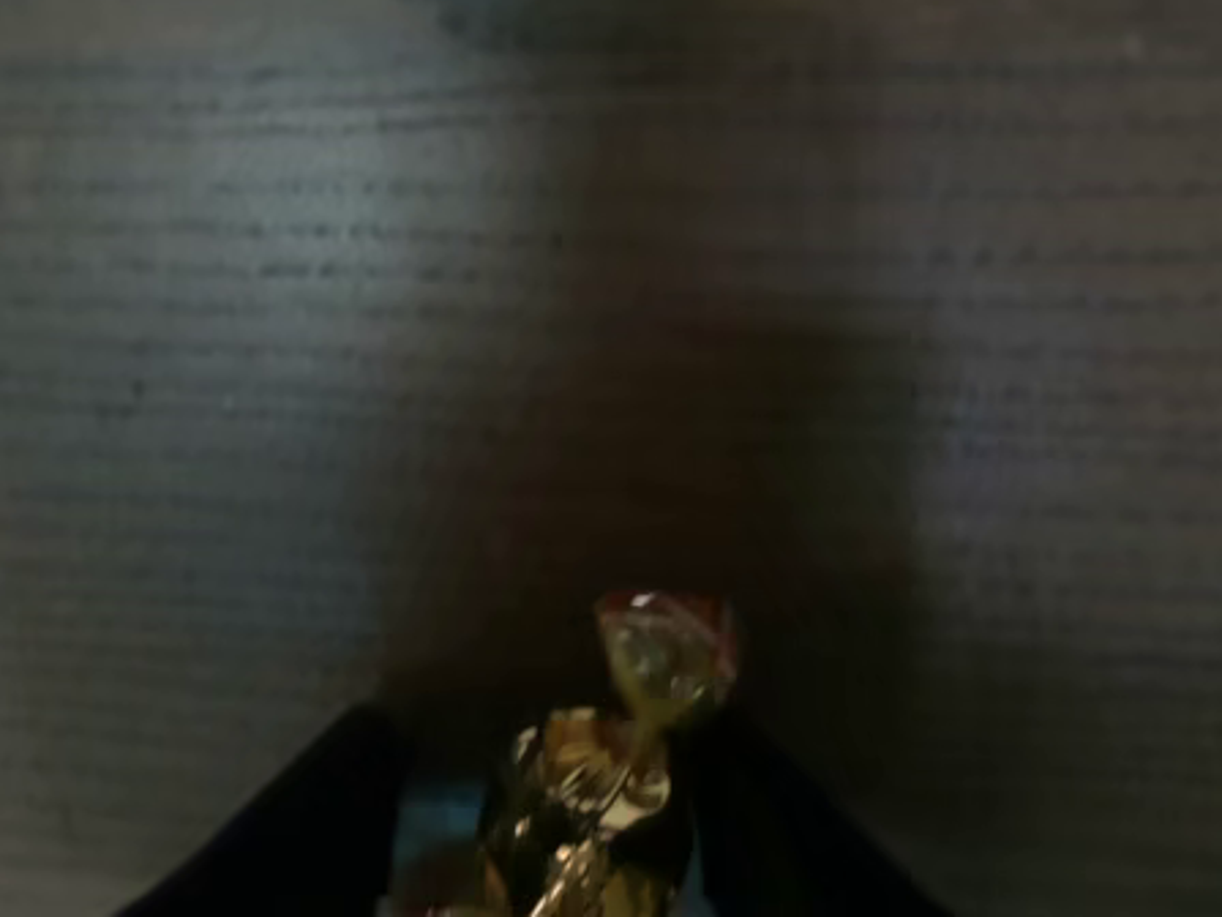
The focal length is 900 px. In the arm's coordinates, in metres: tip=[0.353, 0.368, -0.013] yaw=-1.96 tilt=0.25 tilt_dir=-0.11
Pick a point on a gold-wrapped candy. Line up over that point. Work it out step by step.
Gold-wrapped candy: pixel (615, 738)
Where the gripper would land: (560, 708)
Gap right in the image ≈ 0.006 m
Gap up in the image ≈ 0.007 m (measured parallel to the ground, though from here the point appears below the landing spot)
Image right, in the arm's axes = (cos(yaw), sin(yaw)) = (cos(-1.96), sin(-1.96)) = (-0.379, -0.925)
Image up, in the arm's axes = (-sin(yaw), cos(yaw)) = (0.925, -0.379)
Move = gap right * image right + gap up * image up = 0.006 * (-0.379, -0.925) + 0.007 * (0.925, -0.379) = (0.004, -0.008) m
New position = tip + move = (0.353, 0.368) + (0.004, -0.008) = (0.357, 0.360) m
Distance to move = sqrt(0.004^2 + (-0.008)^2) = 0.009 m
Lined up before moving (within 0.02 m)? 0.009 < 0.02, so yes
